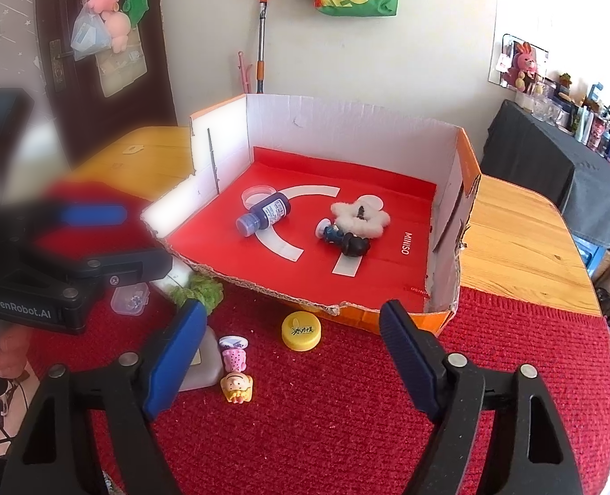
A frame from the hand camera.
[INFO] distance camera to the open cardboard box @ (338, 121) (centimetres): 30.7
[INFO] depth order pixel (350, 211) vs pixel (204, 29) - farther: pixel (204, 29)
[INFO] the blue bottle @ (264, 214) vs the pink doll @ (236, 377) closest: pink doll
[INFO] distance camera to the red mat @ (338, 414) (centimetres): 16.0
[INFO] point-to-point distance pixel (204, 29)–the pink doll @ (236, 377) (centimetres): 162.5
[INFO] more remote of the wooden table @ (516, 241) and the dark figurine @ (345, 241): wooden table
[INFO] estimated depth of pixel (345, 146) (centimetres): 32.3
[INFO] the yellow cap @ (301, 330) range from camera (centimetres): 19.4
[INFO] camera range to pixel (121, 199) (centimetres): 33.2
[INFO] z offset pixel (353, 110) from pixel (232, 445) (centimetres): 15.1
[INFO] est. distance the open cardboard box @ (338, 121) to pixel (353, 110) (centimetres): 2.3
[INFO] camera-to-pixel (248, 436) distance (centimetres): 14.7
